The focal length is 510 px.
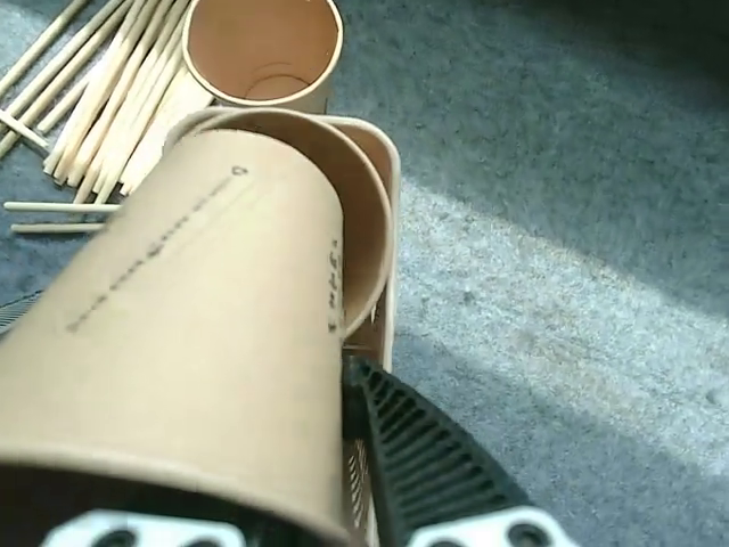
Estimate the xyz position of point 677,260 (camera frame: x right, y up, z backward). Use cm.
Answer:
(19.4, 0.8, -33.4)

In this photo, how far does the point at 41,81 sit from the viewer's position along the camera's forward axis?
32.0 cm

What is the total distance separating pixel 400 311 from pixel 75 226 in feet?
0.666

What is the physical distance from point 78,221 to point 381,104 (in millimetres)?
200

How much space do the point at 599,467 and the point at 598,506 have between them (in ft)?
0.074

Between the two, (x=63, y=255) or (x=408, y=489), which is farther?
(x=63, y=255)

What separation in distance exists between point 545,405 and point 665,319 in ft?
0.318

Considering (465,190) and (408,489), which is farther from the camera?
(465,190)

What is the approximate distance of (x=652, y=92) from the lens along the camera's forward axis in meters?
0.352

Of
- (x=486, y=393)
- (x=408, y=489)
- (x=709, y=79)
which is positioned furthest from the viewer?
(x=709, y=79)

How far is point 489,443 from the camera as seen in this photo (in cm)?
30.5

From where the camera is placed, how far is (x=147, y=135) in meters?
0.318

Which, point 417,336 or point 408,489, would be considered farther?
point 417,336

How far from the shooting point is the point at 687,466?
317mm

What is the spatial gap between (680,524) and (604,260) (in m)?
0.167

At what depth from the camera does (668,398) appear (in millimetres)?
320

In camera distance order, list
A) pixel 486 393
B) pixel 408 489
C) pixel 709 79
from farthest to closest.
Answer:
pixel 709 79, pixel 486 393, pixel 408 489

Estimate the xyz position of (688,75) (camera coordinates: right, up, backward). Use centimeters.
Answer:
(21.5, 13.7, -35.7)

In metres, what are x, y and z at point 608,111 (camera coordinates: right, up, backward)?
(0.154, 0.108, -0.345)

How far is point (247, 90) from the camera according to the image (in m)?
0.318

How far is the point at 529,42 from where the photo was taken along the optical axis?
347 mm

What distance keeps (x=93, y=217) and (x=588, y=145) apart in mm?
316

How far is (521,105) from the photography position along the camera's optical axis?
0.337 m
